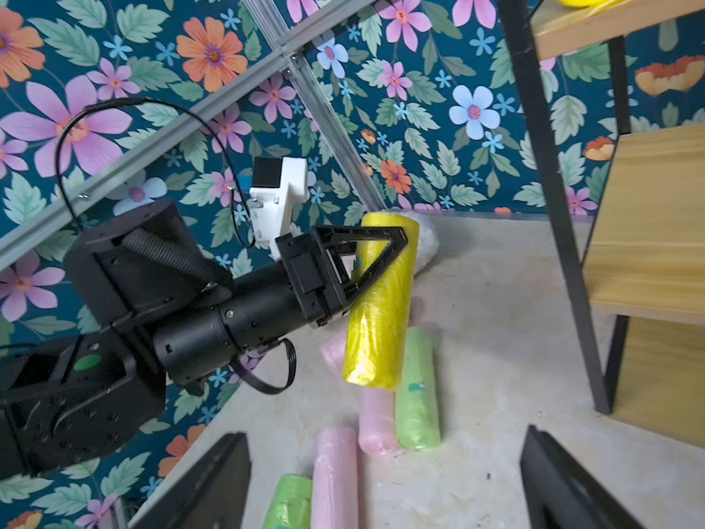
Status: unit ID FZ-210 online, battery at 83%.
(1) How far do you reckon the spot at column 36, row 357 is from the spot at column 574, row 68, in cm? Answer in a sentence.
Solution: A string stretched from the spot at column 36, row 357 to the spot at column 574, row 68 would measure 59.1 cm.
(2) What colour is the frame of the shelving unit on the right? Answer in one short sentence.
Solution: The shelf's frame is black.
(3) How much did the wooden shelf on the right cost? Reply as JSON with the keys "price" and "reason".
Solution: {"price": null, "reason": "The photo doesn't show what the shelf cost."}
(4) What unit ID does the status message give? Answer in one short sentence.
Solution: The unit ID is FZ-210.
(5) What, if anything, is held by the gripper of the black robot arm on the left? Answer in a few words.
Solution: A yellow plastic roll.
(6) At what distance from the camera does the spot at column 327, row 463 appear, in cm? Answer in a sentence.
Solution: The range from the camera to the spot at column 327, row 463 is 40.9 cm.
